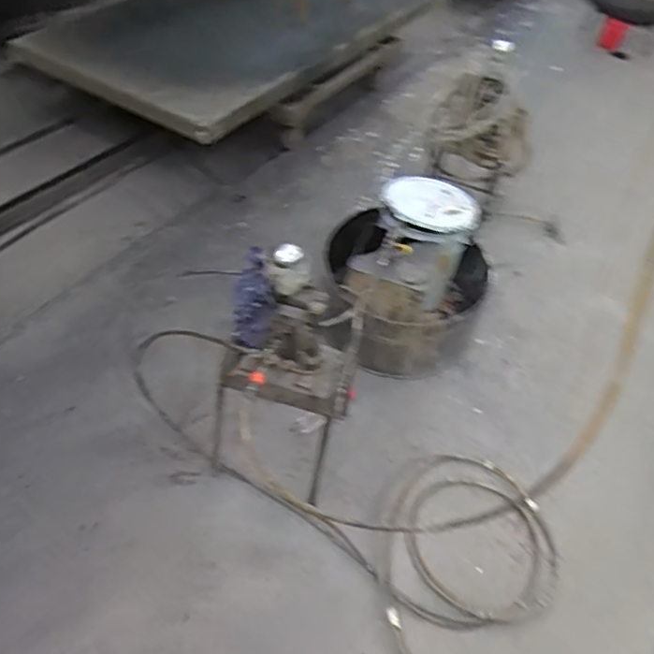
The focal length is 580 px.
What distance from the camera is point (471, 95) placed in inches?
75.99

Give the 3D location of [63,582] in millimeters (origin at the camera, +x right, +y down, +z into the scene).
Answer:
(-637, 617, 1428)

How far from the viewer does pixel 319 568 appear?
1.451 meters

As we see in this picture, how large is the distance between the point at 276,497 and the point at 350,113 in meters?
1.889

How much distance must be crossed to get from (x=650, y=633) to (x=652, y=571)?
0.575 feet

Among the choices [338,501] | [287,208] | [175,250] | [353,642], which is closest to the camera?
[353,642]

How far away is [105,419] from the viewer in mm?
1730

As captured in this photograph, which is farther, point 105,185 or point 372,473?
point 105,185

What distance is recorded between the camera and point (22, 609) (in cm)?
138.5

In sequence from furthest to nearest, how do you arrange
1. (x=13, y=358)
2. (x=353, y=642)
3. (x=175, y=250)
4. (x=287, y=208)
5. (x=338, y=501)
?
1. (x=287, y=208)
2. (x=175, y=250)
3. (x=13, y=358)
4. (x=338, y=501)
5. (x=353, y=642)

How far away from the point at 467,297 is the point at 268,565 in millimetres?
1063

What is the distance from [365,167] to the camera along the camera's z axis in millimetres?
2549

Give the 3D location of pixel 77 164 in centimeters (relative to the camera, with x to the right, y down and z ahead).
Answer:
(-99.7, -65.1, 233.6)

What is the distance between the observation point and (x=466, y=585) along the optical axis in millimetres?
1458

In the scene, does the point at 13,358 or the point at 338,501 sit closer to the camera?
the point at 338,501

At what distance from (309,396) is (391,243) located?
1.884ft

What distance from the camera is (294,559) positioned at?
1457mm

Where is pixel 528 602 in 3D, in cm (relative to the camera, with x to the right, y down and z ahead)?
(48.7, 66.5, 142.0)

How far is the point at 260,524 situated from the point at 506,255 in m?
1.499

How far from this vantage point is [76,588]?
1418 millimetres

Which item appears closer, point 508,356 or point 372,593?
point 372,593

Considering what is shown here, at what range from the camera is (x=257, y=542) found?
1.479m

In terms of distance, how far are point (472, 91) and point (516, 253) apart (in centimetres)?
72.6
